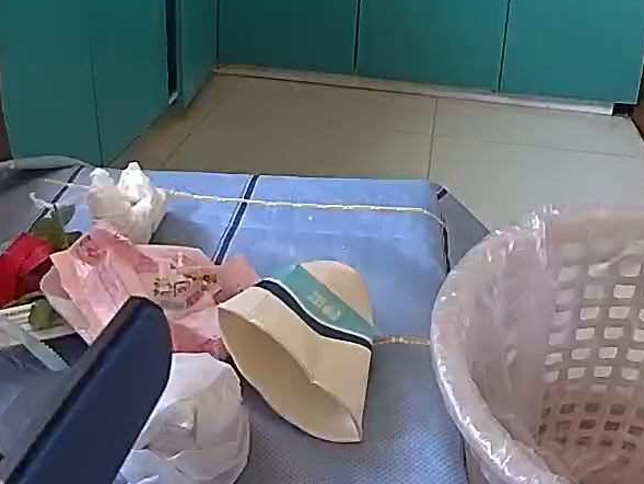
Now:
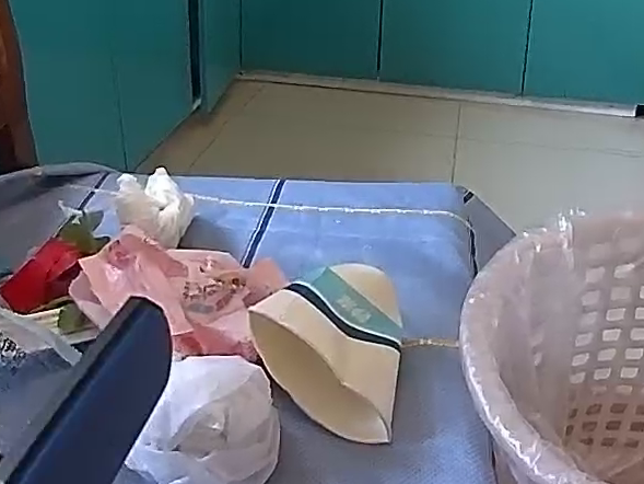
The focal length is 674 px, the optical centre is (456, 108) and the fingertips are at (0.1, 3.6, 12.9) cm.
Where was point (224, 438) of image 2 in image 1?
[194, 437]
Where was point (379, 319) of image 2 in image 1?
[351, 317]
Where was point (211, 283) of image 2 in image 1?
[181, 279]
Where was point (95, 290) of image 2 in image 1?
[66, 286]
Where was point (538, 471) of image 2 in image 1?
[509, 472]
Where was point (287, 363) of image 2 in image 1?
[256, 360]
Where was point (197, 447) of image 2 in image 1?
[167, 445]
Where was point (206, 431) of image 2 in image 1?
[175, 429]
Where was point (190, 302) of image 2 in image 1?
[161, 299]
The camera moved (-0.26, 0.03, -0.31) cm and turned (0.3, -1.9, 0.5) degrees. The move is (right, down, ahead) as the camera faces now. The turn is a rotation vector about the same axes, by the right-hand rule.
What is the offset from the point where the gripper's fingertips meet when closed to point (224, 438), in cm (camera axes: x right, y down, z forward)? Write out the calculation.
Match in image 1: (194, 437)
Lens distortion: too large to triangulate
Estimated depth ≈ 24.8 cm
Right of the camera ≈ -9.8 cm
Down from the camera ≈ 13.9 cm
From the fingertips = (right, down, depth) − fingertips = (-9.8, 13.9, 24.8) − (0.1, 3.6, 12.9) = (-9.9, 10.3, 11.9) cm
Between the fingers? no
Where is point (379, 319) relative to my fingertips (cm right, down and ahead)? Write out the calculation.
Match in image 1: (351, 317)
Lens distortion: small
Corrected for the turn = (351, 317) rotated by (-0.3, 1.9, -0.5) degrees = (375, 321)
Disparity in x = 375 − 379 = -4 px, too small to triangulate
Estimated depth ≈ 35.1 cm
Right of the camera ≈ -4.1 cm
Down from the camera ≈ 11.4 cm
From the fingertips = (right, down, depth) − fingertips = (-4.1, 11.4, 35.1) − (0.1, 3.6, 12.9) = (-4.2, 7.8, 22.2) cm
Between the fingers? no
